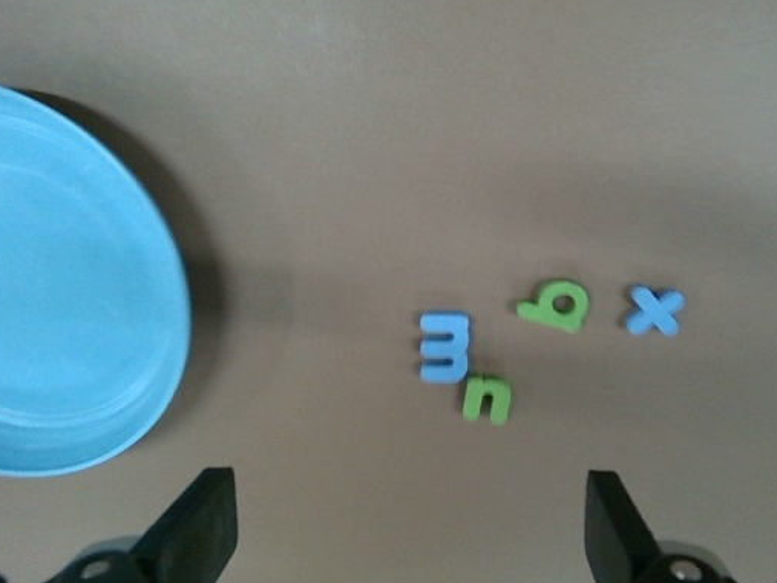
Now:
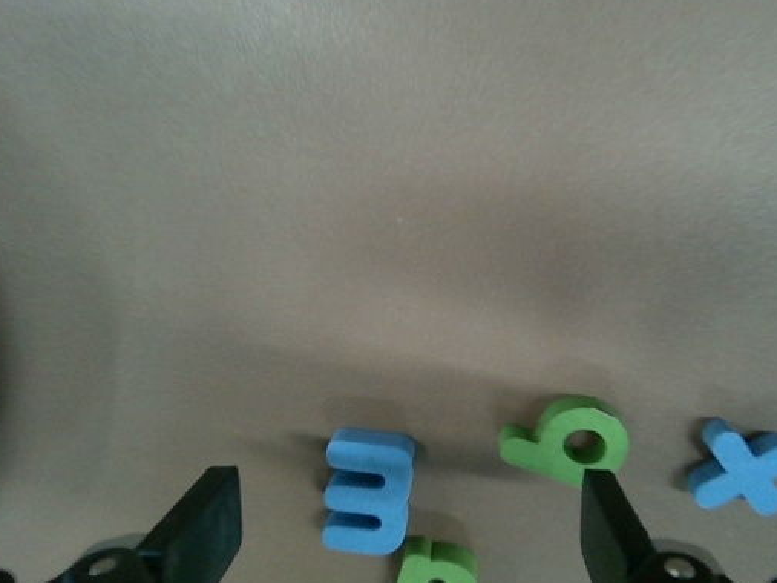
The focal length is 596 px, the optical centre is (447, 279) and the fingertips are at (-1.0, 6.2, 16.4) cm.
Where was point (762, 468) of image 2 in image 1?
[664, 308]
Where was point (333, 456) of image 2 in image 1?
[424, 326]
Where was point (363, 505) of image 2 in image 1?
[443, 352]
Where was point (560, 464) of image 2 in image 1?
[551, 315]
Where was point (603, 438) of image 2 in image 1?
[573, 299]
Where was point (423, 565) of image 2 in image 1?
[479, 385]
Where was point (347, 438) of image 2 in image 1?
[430, 314]
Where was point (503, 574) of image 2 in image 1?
[526, 384]
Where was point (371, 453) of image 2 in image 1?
[445, 321]
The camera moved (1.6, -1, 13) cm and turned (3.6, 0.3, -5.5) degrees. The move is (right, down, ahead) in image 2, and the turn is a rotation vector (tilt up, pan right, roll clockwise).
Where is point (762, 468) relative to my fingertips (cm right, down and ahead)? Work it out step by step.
In image 1: (664, 308)
Lens distortion: small
With the camera's turn undone = (664, 308) rotated by (-3.6, -0.3, 5.5) degrees = (656, 366)
Parallax in x = 656 - 762 = -106 px
Pixels from centre = 656 - 447 = 209 px
Depth = (focal length × move right - pixels from centre × move ahead) / parallax = (596 × 1.6 - 209 × 13) / (-106) = (953.6 - 2717) / (-106) = -1763.4 / (-106) = 16.6 cm
Right of the camera = (x - centre x) × depth / focal length = (762 - 447) × 16.6 / 596 = 8.8 cm
Down from the camera = (y - centre y) × depth / focal length = (468 - 279) × 16.6 / 596 = 5.3 cm
Offset = (right, down, depth) - fingertips = (8.8, 5.3, 16.6) - (-1.0, 6.2, 16.4) = (9.8, -0.9, 0.2) cm
If I closed now, would that point be between the fingertips? no
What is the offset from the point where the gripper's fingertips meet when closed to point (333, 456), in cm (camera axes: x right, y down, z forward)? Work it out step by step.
In image 1: (424, 326)
Lens distortion: small
With the camera's turn undone = (424, 326) rotated by (-3.6, -0.3, 5.5) degrees = (414, 361)
Parallax in y = 361 - 456 = -95 px
Pixels from centre = 361 - 279 = 82 px
Depth = (focal length × move down - pixels from centre × move ahead) / parallax = (596 × (-1) - 82 × 13) / (-95) = (-596 - 1066) / (-95) = -1662 / (-95) = 17.5 cm
Right of the camera = (x - centre x) × depth / focal length = (333 - 447) × 17.5 / 596 = -3.3 cm
Down from the camera = (y - centre y) × depth / focal length = (456 - 279) × 17.5 / 596 = 5.2 cm
Offset = (right, down, depth) - fingertips = (-3.3, 5.2, 17.5) - (-1.0, 6.2, 16.4) = (-2.3, -1.0, 1.1) cm
If I closed now, would that point be between the fingertips? maybe
